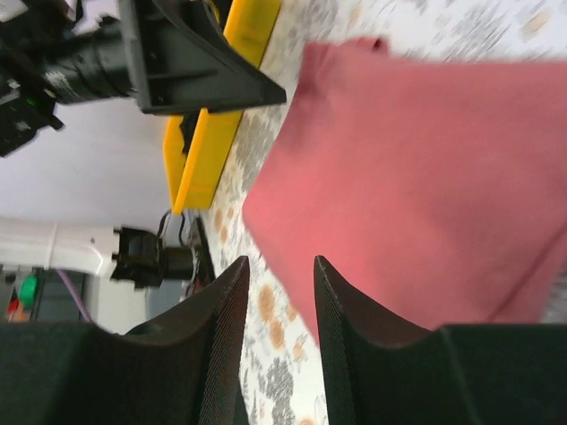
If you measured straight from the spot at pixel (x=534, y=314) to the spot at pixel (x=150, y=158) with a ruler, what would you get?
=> 769 millimeters
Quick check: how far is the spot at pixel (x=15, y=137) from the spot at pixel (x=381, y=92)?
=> 319 millimeters
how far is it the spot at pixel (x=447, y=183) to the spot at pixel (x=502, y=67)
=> 61 millimeters
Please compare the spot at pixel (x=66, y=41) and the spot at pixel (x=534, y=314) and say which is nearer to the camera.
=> the spot at pixel (x=534, y=314)
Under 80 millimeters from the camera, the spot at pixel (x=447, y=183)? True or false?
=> false
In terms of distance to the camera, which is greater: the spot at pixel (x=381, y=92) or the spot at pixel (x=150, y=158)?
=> the spot at pixel (x=150, y=158)
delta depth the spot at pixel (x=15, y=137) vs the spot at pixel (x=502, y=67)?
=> 146 millimeters
